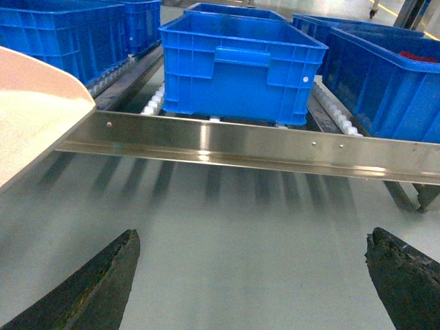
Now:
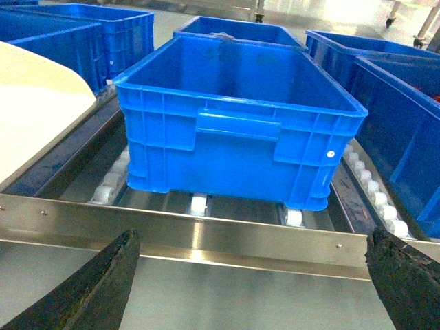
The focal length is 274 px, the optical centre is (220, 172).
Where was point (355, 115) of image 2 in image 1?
[319, 47]
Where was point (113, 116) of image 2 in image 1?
[142, 73]
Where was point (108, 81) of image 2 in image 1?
[128, 54]
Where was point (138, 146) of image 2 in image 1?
[173, 78]
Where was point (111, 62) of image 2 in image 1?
[131, 38]
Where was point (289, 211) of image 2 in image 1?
[279, 125]
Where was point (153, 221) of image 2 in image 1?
[186, 126]
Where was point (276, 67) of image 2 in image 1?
[267, 38]
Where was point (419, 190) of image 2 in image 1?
[371, 112]
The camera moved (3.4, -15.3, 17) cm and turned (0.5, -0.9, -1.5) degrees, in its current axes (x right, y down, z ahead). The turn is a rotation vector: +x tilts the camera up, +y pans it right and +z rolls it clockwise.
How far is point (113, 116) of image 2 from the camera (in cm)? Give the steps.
In image 1: (142, 73)
Lens distortion: small
Corrected for the turn = (142, 73) rotated by (-0.5, 0.9, 1.5) degrees = (149, 74)
Shift in y = 74 − 116 = -42 px
Pixels from centre = 74 − 172 = -98 px
Depth = (focal length × move down − pixels from centre × move ahead) ÷ shift = (274 × (-15.3) − (-98) × 17) ÷ (-42) = (-4192.2 − (-1666)) ÷ (-42) = -2526.2 ÷ (-42) = 60.1 cm
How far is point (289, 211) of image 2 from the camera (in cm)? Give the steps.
In image 1: (279, 125)
Lens distortion: small
Corrected for the turn = (279, 125) rotated by (-0.5, 0.9, 1.5) degrees = (285, 129)
Shift in y = 129 − 211 = -82 px
Pixels from centre = 129 − 172 = -43 px
Depth = (focal length × move down − pixels from centre × move ahead) ÷ shift = (274 × (-15.3) − (-43) × 17) ÷ (-82) = (-4192.2 − (-731)) ÷ (-82) = -3461.2 ÷ (-82) = 42.2 cm
